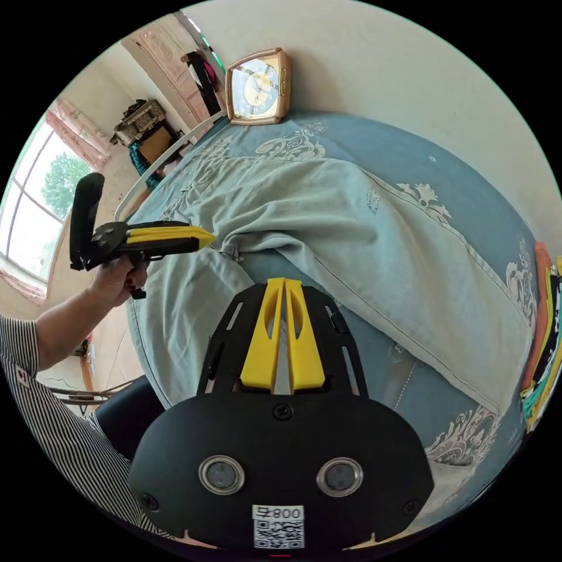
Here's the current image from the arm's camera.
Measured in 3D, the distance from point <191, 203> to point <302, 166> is 11.5in.
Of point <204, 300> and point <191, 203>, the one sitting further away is point <191, 203>.
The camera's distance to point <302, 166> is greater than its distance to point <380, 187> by 1.7in.
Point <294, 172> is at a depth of 11.2in.
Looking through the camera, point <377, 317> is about 7.3in away.
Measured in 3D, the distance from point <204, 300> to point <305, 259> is 6.9in.
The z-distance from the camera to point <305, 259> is 9.4in.
